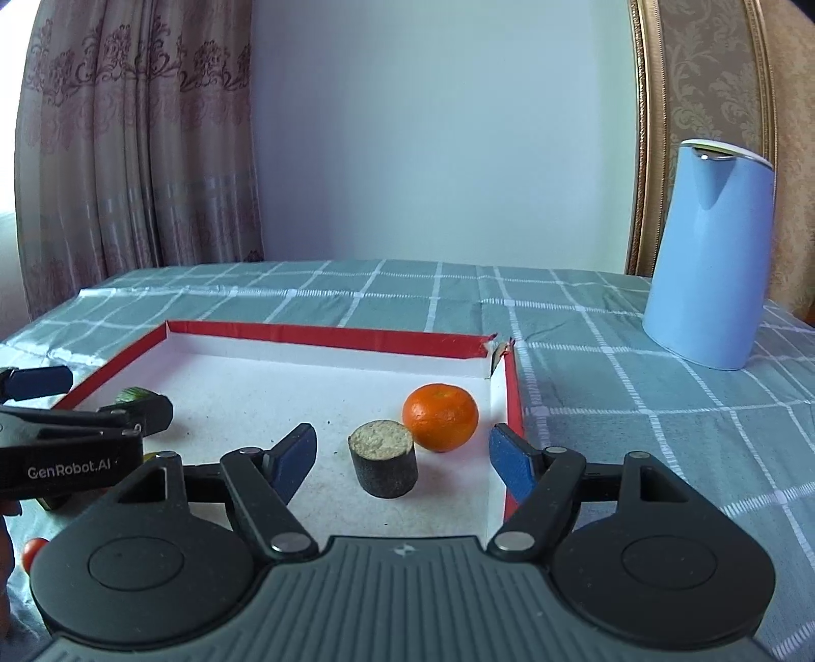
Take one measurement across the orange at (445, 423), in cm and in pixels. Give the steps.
True span: about 4.2 cm
Edges: (422, 386), (460, 445)
Span in the image = sqrt((460 - 422)^2 + (445 - 386)^2) = 70 px
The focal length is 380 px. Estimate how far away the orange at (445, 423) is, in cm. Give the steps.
Distance from the camera = focal length * true span / span in the image = 380 * 4.2 / 70 = 22.8 cm
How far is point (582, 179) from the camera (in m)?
0.847
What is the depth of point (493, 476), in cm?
20.0
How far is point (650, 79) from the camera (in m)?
0.582
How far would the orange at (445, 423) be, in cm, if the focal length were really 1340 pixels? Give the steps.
Distance from the camera = focal length * true span / span in the image = 1340 * 4.2 / 70 = 80.4 cm
